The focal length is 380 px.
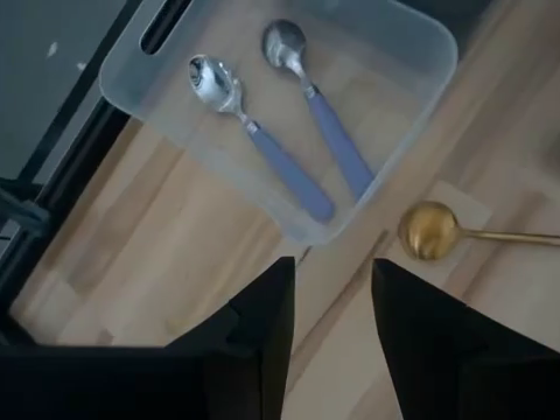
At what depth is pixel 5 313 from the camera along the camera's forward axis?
0.358 metres

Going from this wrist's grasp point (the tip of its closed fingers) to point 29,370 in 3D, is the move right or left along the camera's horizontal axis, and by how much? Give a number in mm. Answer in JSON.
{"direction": "left", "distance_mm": 40}

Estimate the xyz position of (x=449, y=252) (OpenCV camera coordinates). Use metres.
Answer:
(0.116, 0.029, 0.249)

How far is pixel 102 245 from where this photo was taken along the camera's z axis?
0.338 meters

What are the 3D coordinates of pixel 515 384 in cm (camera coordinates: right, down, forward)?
(3.0, 2.2, 4.5)

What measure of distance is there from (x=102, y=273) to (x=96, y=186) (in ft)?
0.256

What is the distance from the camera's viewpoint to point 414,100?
269 mm

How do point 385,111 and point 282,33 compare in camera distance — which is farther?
point 282,33

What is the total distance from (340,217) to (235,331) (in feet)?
0.717

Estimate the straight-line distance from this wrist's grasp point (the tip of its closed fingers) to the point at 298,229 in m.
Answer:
0.177

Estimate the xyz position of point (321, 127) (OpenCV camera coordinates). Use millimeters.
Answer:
(31, -61, 281)

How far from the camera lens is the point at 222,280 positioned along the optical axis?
0.300 meters

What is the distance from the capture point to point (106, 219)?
340 millimetres

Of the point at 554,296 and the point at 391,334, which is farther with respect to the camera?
the point at 554,296

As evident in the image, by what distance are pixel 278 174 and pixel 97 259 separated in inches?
6.99

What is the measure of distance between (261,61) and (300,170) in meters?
0.102

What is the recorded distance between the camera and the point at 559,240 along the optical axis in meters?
0.229

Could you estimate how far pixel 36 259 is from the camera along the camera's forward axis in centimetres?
35.5

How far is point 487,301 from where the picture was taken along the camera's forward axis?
239 mm

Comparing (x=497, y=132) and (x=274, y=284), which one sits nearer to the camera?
(x=274, y=284)

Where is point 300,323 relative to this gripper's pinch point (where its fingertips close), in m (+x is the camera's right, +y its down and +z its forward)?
(-0.002, 0.064, 0.168)

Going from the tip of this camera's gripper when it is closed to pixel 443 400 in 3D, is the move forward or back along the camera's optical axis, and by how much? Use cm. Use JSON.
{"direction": "back", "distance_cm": 4.5}

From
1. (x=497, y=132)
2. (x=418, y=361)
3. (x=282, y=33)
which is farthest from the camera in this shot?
(x=282, y=33)

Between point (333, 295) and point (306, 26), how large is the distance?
0.212 meters

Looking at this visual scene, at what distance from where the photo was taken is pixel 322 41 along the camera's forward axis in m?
0.296

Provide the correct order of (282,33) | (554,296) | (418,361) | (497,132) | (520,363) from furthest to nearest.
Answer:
(282,33), (497,132), (554,296), (418,361), (520,363)

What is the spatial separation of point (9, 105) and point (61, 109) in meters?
0.267
